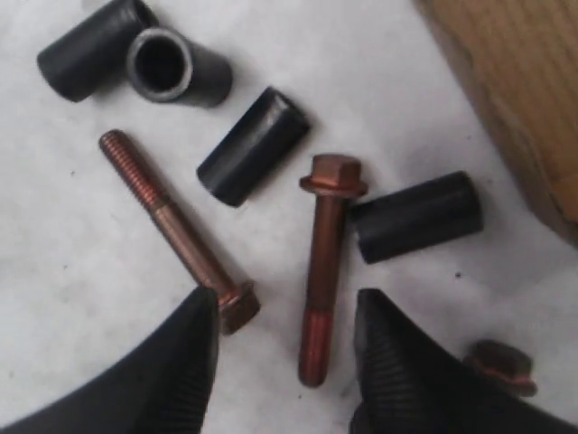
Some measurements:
Tell me if pixel (x=285, y=44) is beyond 8 centimeters from the camera.

Yes

Tell me if the box at pixel (x=515, y=89) is beyond 6 centimeters from the camera.

Yes

Tell me if the copper bolt at pixel (x=325, y=257) is beyond 19 centimeters from the camera.

No

Tell me if pixel (x=274, y=314) is beyond 30 centimeters from the camera.

No

Tell me if pixel (x=325, y=303) is beyond 34 centimeters from the camera.

No

Tell me if pixel (x=276, y=297) is beyond 7 centimeters from the camera.

Yes

Distance from the box at pixel (x=515, y=89) to the copper bolt at pixel (x=325, y=257)? Round it.

My estimate is 7 centimeters.

How far does the camera sit from pixel (x=519, y=420)? Round it.

Roughly 6 centimeters.

